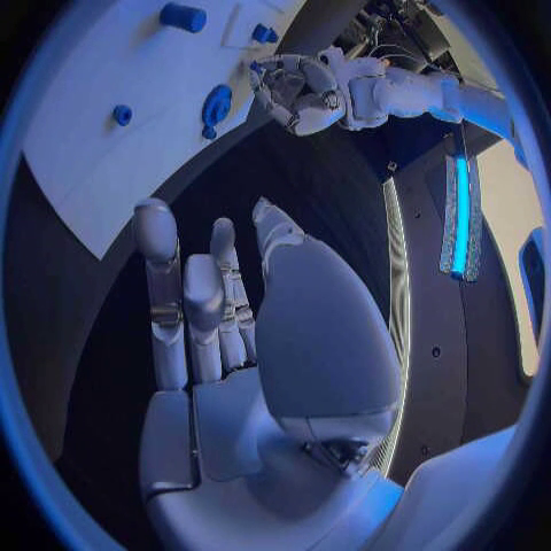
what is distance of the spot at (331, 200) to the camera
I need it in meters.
1.142 m.
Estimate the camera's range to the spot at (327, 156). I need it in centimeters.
128.2 cm.
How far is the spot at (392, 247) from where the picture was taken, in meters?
1.791 m.
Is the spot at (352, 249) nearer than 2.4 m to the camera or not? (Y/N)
Y.
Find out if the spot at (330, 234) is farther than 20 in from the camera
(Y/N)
Y.
